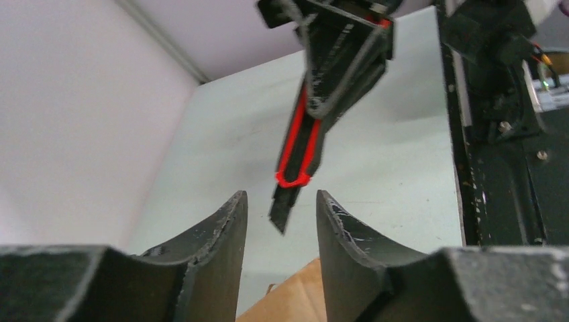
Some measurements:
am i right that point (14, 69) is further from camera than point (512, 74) Yes.
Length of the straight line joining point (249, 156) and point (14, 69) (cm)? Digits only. 49.5
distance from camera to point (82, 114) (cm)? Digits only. 66.4
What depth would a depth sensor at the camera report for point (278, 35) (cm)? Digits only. 79.1
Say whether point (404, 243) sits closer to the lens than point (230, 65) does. Yes.
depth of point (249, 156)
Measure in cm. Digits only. 63.9
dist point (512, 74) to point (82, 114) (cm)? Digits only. 82.7
